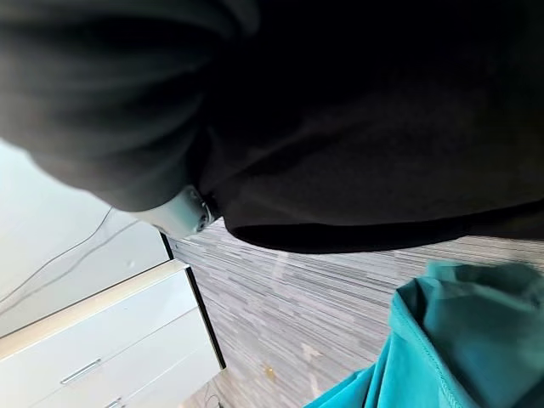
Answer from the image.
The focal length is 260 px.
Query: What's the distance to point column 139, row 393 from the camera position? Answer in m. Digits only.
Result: 1.924
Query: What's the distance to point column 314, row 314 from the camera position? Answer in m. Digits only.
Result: 1.137
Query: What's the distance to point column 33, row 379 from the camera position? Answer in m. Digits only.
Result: 1.566
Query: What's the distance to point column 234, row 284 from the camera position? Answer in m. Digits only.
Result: 1.663
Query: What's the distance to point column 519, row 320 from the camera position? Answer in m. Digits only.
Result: 0.168
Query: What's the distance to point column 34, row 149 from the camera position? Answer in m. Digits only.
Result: 0.091
